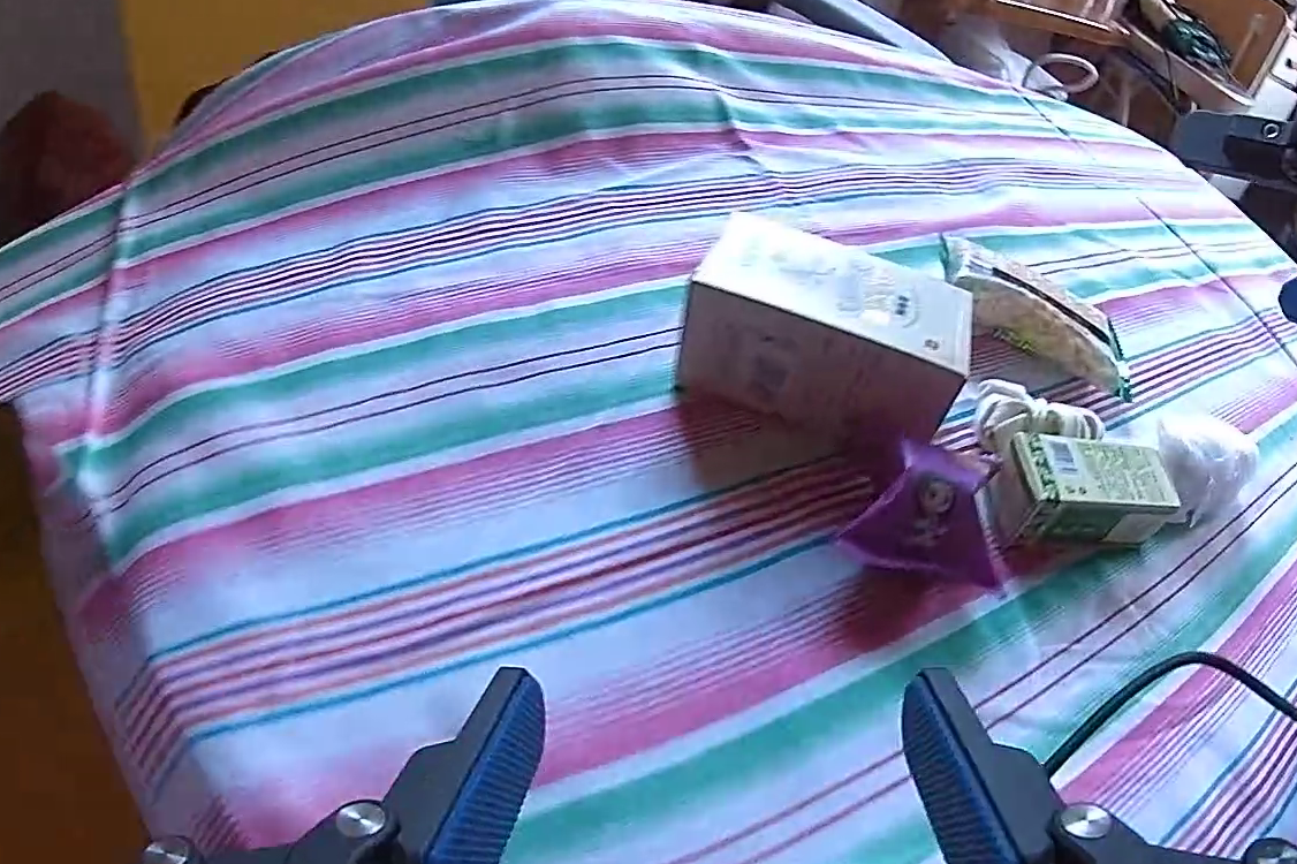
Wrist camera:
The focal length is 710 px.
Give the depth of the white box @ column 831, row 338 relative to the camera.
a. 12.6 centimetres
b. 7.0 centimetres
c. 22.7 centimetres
c. 22.7 centimetres
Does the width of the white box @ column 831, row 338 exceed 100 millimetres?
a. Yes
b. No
b. No
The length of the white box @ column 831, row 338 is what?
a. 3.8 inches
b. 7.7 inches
a. 3.8 inches
